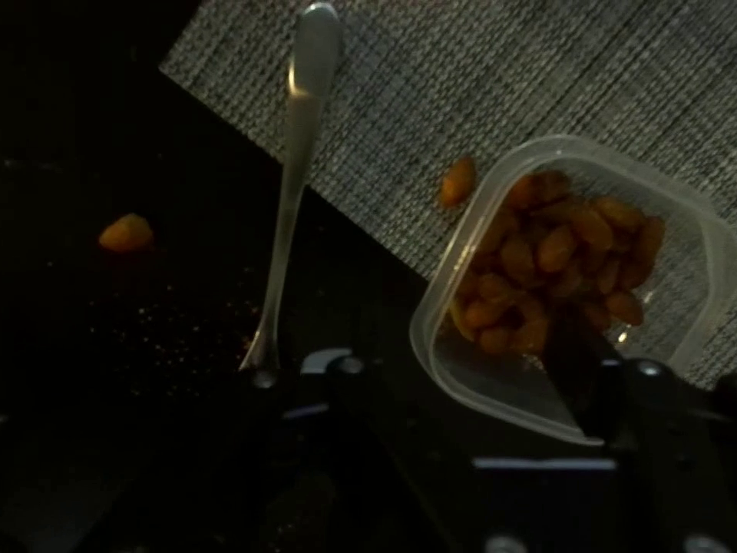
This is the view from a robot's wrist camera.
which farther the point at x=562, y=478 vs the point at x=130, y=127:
the point at x=130, y=127
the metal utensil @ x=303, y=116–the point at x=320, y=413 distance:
0.102 meters
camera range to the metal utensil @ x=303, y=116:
0.180 meters
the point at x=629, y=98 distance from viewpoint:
0.186 meters
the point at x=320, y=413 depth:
0.117 meters
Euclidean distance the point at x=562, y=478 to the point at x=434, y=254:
0.114 meters
